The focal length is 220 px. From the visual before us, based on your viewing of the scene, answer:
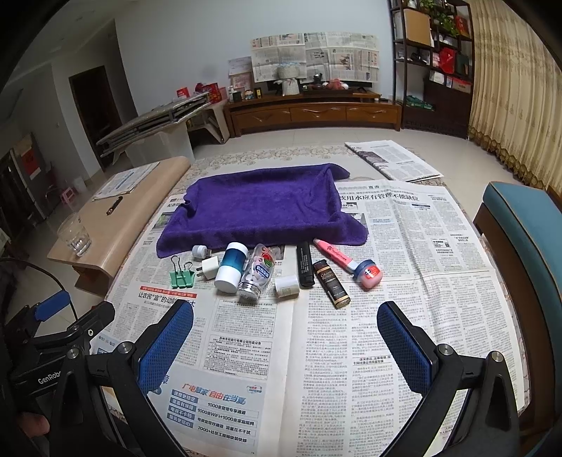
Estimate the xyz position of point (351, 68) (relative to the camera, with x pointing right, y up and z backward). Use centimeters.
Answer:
(65.9, 171.3, -158.1)

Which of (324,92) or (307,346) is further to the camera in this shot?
(324,92)

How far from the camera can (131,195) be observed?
0.521 m

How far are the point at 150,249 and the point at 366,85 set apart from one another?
2385 millimetres

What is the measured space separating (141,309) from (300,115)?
215.2cm

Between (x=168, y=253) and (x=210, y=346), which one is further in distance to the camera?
(x=168, y=253)

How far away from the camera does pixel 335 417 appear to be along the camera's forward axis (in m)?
0.178

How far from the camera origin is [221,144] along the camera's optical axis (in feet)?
6.620

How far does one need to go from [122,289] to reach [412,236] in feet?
1.859

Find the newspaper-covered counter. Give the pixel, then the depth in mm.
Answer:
[457,267], 279 mm

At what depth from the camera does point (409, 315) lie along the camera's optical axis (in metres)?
0.250

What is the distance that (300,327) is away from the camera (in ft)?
0.872

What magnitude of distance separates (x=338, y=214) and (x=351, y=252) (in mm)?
65

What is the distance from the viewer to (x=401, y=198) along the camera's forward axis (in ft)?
1.359

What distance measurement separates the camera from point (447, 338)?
8.24 inches

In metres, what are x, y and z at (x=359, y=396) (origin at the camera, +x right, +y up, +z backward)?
(0.086, -0.180, -0.191)

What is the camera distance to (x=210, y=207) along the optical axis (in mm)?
474

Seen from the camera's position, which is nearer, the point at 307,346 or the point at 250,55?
the point at 307,346
